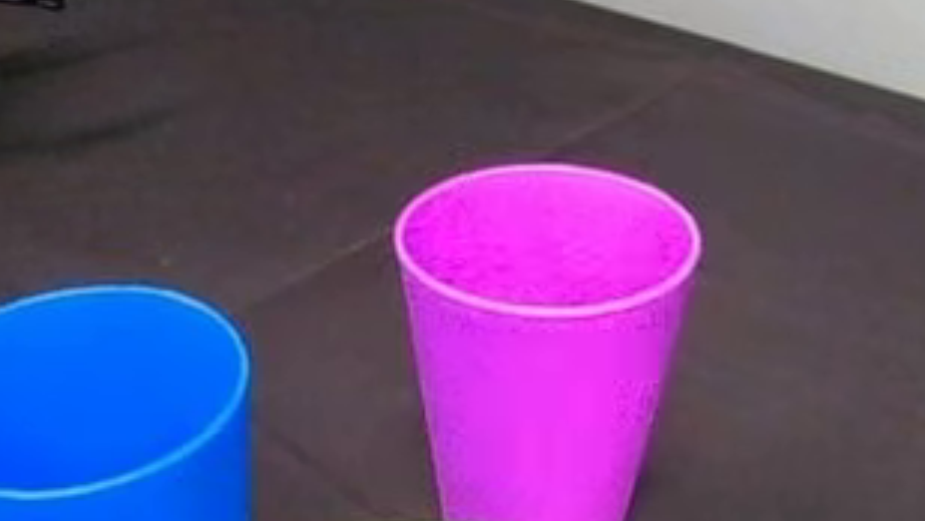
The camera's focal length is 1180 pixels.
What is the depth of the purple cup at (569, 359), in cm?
24.6
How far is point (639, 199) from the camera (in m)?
0.265
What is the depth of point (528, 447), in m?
0.248
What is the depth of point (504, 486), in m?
0.259
